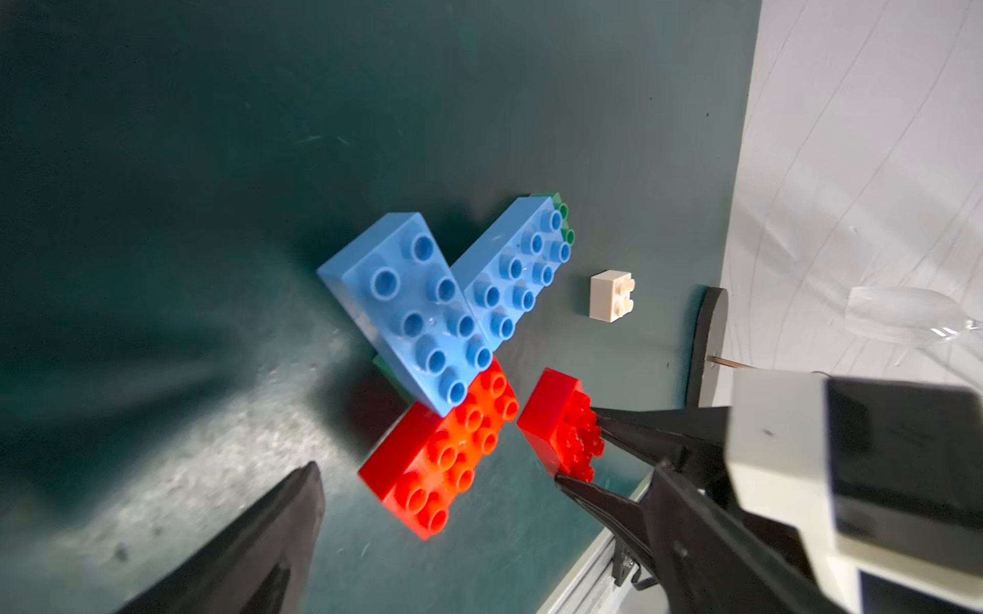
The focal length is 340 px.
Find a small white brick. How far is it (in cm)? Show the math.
Position in the image: (612, 284)
Edges: (590, 295), (630, 297)
Size in pixels = sqrt((630 - 590)**2 + (297 - 295)**2) = 40 px
Real size ~ 3.3 cm
Distance = focal length * real size / size in pixels = 340 * 3.3 / 40 = 28.1 cm
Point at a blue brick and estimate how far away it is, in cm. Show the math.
Position in the image: (507, 267)
Edges: (481, 235), (540, 291)
Size in pixels = sqrt((540 - 481)**2 + (291 - 235)**2) = 81 px
Real size ~ 3.5 cm
Distance = focal length * real size / size in pixels = 340 * 3.5 / 81 = 14.7 cm
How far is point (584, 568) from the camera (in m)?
0.346
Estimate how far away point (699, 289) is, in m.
0.514
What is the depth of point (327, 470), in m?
0.136
